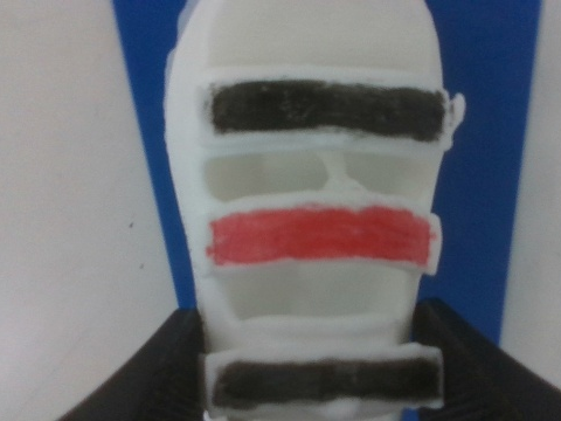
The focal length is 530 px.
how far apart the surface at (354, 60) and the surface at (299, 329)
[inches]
About 2.0 inches.
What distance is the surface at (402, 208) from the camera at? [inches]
About 3.9 inches.
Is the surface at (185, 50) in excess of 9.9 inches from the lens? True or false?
False.
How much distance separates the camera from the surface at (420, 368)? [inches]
About 3.7 inches.
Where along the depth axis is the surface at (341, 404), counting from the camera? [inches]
About 3.7 inches.
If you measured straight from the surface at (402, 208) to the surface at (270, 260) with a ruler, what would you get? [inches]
About 1.1 inches.
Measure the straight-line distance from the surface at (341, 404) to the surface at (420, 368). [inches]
About 0.6 inches.
